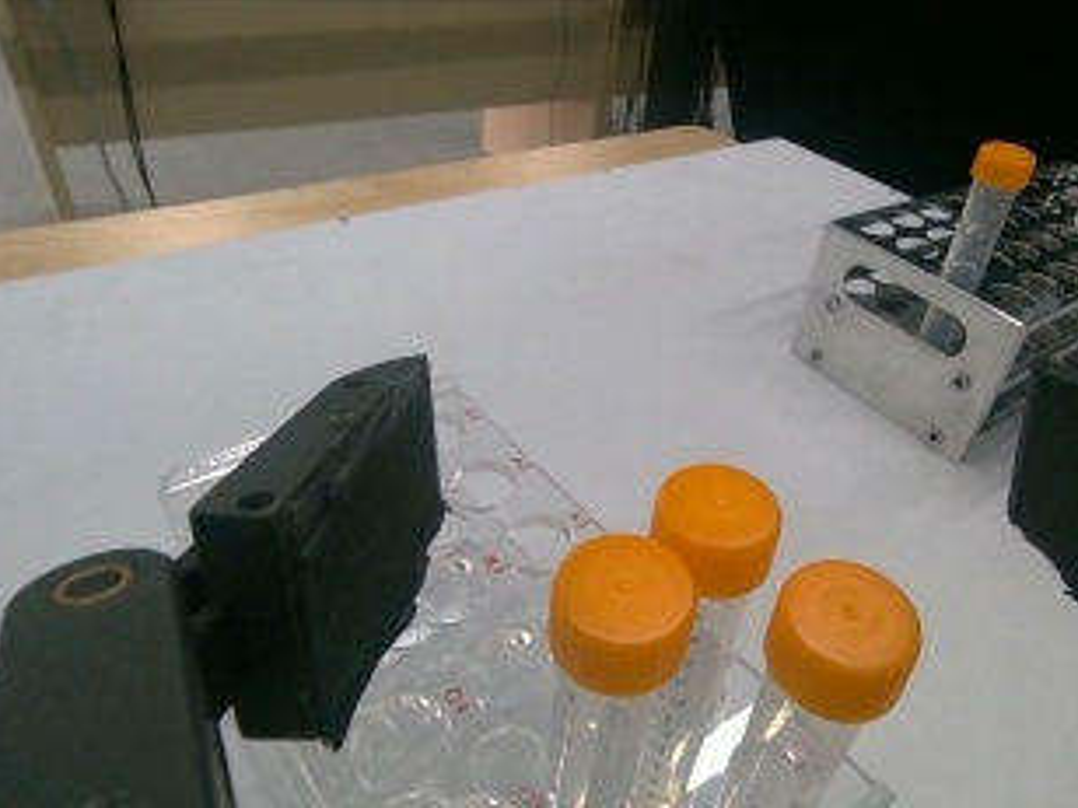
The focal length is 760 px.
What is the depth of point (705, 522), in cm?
11.9
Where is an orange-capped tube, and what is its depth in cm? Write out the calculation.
Pixel: (845, 620)
Edges: (768, 679), (885, 712)
Span in the image = √((885 − 768)² + (712 − 679)²) = 122 px
Actual span ≈ 1.6 cm
Depth = focal length × actual span ÷ span in the image = 760 × 1.6 ÷ 122 = 10.0 cm
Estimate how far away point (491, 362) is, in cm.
35.3
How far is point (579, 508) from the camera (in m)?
0.191
